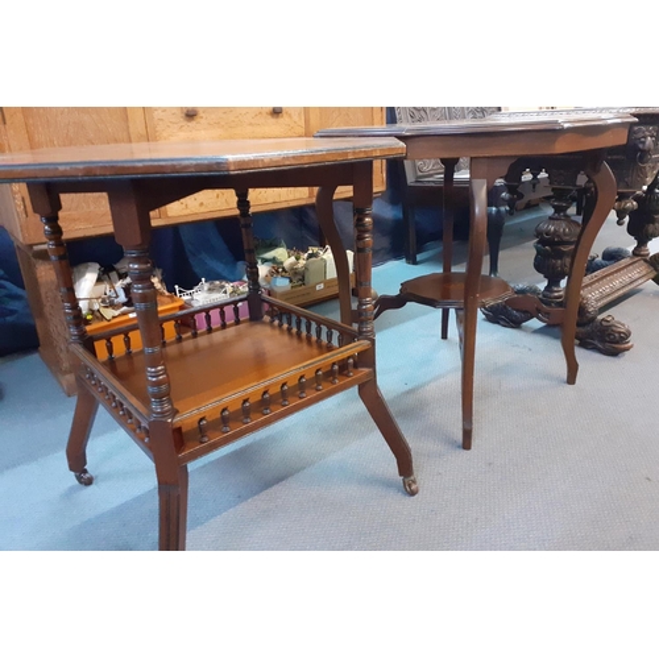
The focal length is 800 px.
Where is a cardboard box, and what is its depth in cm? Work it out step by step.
Position in the image: (310, 293)
Edges: (270, 295), (353, 284)
Span in pixels = sqrt((353 - 270)^2 + (295 - 284)^2) = 84 px
Real span ≈ 29.3 cm
Distance from the camera = focal length * real span / span in pixels = 800 * 29.3 / 84 = 279.0 cm
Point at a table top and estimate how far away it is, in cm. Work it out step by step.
Position in the image: (493, 124)
Edges: (316, 135), (633, 116)
Span in pixels = sqrt((633 - 316)^2 + (135 - 116)^2) = 318 px
Real span ≈ 68.4 cm
Distance from the camera = focal length * real span / span in pixels = 800 * 68.4 / 318 = 172.1 cm
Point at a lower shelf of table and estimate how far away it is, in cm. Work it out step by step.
Position in the image: (228, 382)
Edges: (99, 398), (371, 361)
Span in pixels = sqrt((371 - 99)^2 + (398 - 361)^2) = 275 px
Real span ≈ 53.7 cm
Distance from the camera = focal length * real span / span in pixels = 800 * 53.7 / 275 = 156.2 cm
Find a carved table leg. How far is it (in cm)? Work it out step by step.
Position in the image: (367, 326)
Edges: (356, 165), (411, 494)
Span in pixels = sqrt((411 - 356)^2 + (494 - 165)^2) = 334 px
Real span ≈ 67.3 cm
Distance from the camera = focal length * real span / span in pixels = 800 * 67.3 / 334 = 161.2 cm
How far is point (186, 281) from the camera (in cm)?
271.9
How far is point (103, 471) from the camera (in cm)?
183.9
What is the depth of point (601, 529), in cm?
159.3
